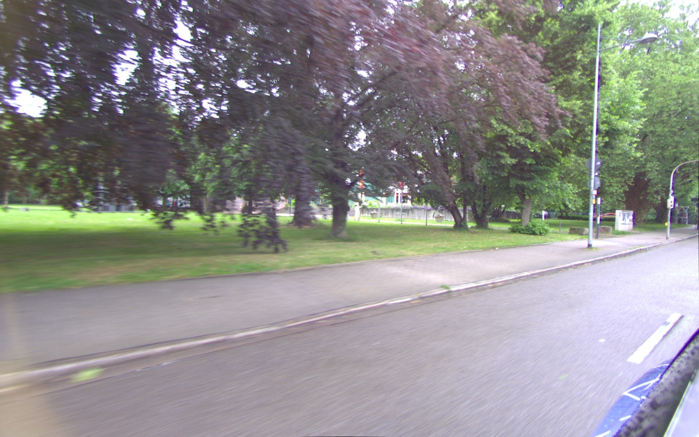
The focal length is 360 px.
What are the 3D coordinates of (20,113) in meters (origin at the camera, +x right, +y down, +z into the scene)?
(-10.25, -3.07, 11.41)

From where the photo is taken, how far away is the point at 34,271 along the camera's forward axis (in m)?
6.41

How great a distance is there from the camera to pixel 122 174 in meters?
5.67

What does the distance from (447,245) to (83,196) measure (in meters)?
14.5

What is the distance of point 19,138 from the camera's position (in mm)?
11429

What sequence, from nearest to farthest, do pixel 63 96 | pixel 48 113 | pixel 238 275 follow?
pixel 63 96, pixel 238 275, pixel 48 113

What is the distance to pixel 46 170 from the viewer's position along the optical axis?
14619 mm

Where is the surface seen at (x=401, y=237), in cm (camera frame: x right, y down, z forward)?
(260, 103, 1650)

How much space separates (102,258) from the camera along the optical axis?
7909 mm

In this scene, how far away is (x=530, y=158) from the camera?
1996 cm

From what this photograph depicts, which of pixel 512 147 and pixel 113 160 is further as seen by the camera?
pixel 512 147

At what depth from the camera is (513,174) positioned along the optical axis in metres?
21.5

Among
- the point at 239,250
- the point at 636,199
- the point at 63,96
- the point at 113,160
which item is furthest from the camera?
the point at 636,199

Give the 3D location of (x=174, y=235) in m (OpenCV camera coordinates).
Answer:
(-6.72, 0.79, 14.28)

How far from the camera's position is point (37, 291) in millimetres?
5360

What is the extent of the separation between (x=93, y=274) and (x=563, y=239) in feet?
67.7

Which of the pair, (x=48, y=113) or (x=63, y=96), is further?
(x=48, y=113)

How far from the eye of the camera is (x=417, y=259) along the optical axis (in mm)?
10653

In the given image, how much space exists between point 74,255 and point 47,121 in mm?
7668

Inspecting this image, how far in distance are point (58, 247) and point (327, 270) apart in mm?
7480

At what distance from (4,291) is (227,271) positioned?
11.2ft

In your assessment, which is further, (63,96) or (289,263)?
(289,263)

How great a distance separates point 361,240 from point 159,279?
28.6 ft
